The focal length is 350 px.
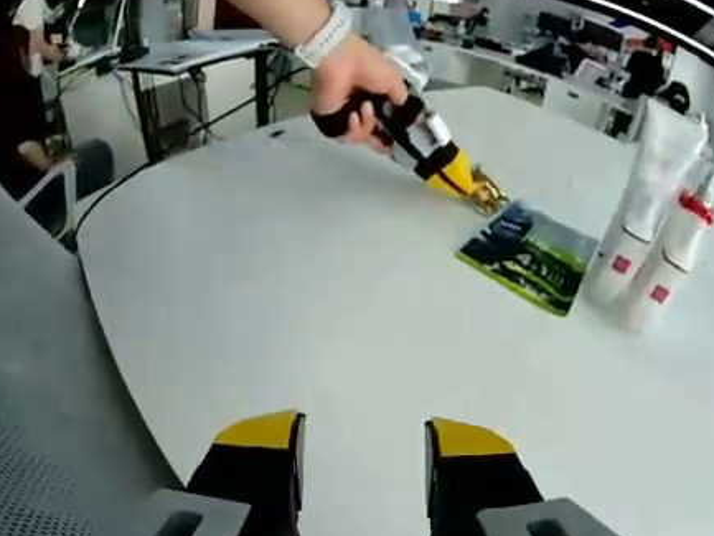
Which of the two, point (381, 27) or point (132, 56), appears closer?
point (132, 56)

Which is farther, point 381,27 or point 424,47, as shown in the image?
point 424,47

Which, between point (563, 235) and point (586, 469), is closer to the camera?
point (586, 469)

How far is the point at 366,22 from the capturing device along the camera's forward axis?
2.503 m

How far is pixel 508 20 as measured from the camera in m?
3.869

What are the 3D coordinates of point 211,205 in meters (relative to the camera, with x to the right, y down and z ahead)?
(-0.155, -0.066, 0.346)

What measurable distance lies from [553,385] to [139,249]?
367 millimetres

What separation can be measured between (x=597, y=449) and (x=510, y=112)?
2.626ft

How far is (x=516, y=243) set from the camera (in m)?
0.318

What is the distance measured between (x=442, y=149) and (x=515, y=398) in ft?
0.804

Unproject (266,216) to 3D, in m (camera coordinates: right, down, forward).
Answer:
(-0.089, -0.050, 0.333)

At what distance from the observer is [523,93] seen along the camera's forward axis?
132.48 inches

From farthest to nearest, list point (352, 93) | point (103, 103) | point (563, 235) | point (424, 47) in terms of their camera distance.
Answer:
point (424, 47) → point (103, 103) → point (563, 235) → point (352, 93)

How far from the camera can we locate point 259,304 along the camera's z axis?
249 millimetres

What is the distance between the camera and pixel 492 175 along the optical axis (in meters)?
0.441

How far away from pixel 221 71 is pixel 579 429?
2.004 meters

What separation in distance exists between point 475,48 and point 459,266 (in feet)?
9.142

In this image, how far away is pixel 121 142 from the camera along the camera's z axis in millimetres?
1317

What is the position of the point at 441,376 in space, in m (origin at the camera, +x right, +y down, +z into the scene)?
(0.054, 0.070, 0.212)

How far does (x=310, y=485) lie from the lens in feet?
0.512

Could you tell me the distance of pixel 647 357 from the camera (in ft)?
0.718

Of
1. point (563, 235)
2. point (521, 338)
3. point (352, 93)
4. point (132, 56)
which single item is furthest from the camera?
point (132, 56)

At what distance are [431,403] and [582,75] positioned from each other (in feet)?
11.791
